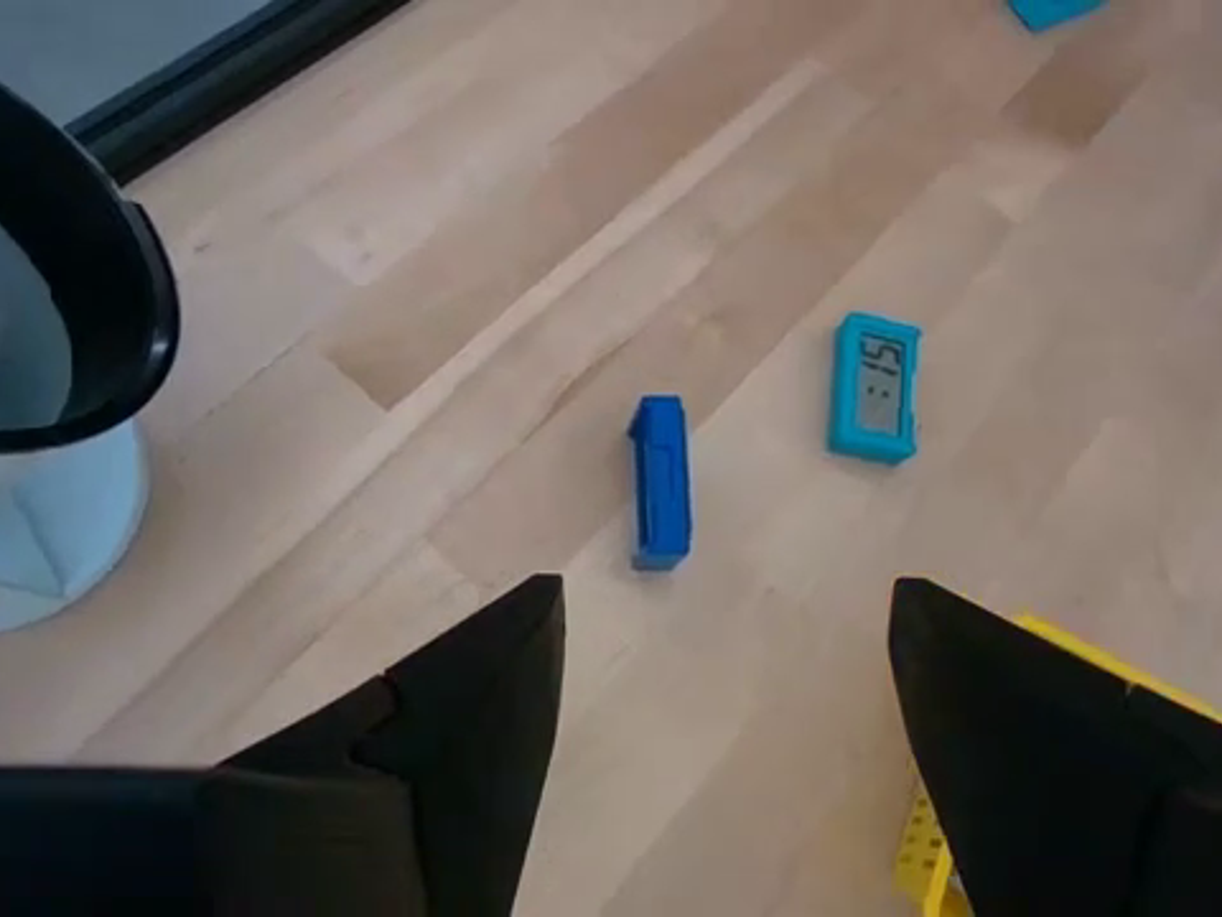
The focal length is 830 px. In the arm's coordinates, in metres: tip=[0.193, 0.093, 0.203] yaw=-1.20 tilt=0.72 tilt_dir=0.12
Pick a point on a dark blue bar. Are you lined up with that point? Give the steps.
Dark blue bar: pixel (660, 480)
Where the gripper would land if lowered straight down: (558, 708)
Gap right in the image ≈ 0.033 m
Gap up in the image ≈ 0.083 m
Image right, in the arm's axes = (cos(yaw), sin(yaw)) = (cos(-1.20), sin(-1.20)) = (0.362, -0.932)
Image up, in the arm's axes = (-sin(yaw), cos(yaw)) = (0.932, 0.362)
Move = gap right * image right + gap up * image up = 0.033 * (0.362, -0.932) + 0.083 * (0.932, 0.362) = (0.089, -0.001) m
Target = tip + move = (0.193, 0.093) + (0.089, -0.001) = (0.282, 0.092) m
Distance to move = sqrt(0.089^2 + (-0.001)^2) = 0.089 m
Lined up (within 0.02 m)? 0.089 >= 0.02, so no
